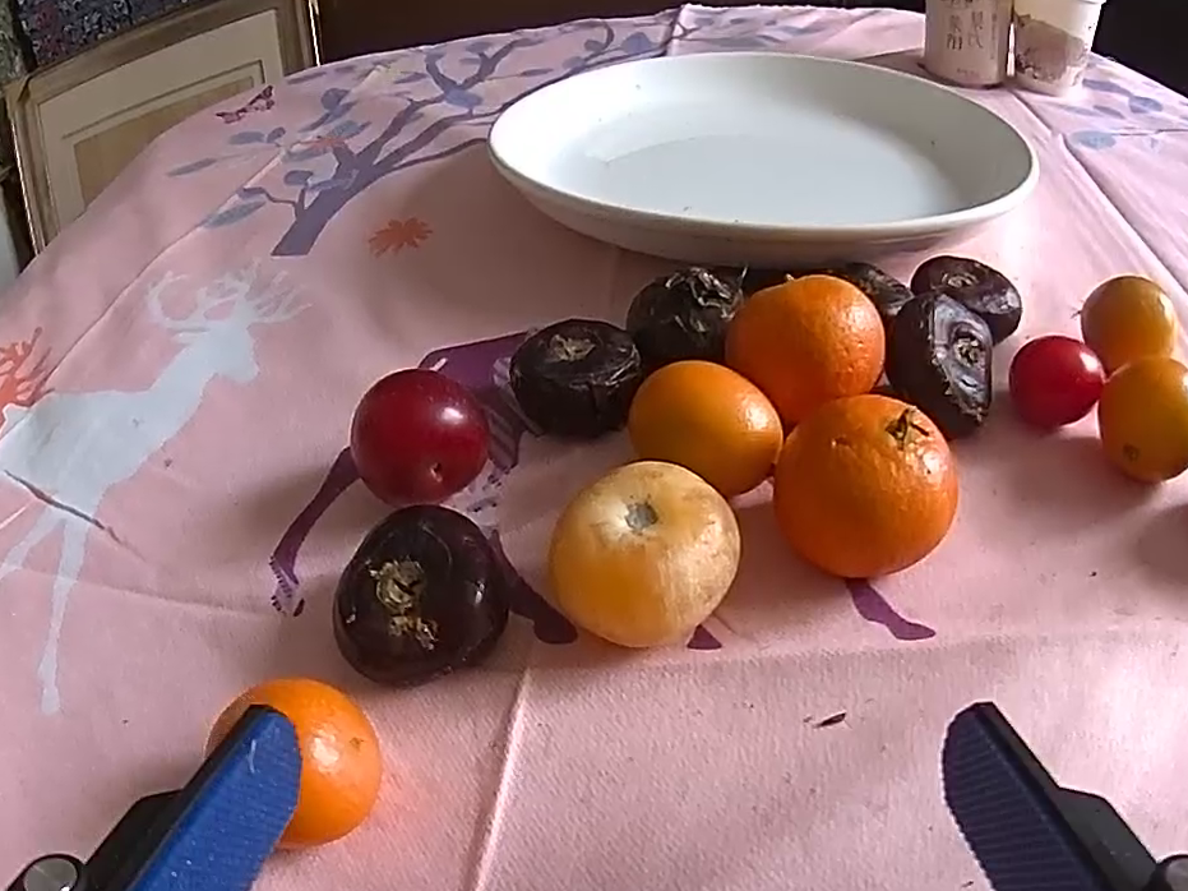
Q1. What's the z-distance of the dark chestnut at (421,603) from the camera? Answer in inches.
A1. Looks like 6.9 in.

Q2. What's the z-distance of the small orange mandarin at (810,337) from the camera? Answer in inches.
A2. Looks like 8.0 in.

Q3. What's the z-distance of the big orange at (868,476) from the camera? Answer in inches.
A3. Looks like 6.7 in.

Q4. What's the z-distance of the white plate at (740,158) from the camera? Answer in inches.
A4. Looks like 14.4 in.

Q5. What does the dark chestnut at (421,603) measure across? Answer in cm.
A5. Around 4.1 cm across.

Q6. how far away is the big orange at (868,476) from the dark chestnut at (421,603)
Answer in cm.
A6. I'd say 10.5 cm.

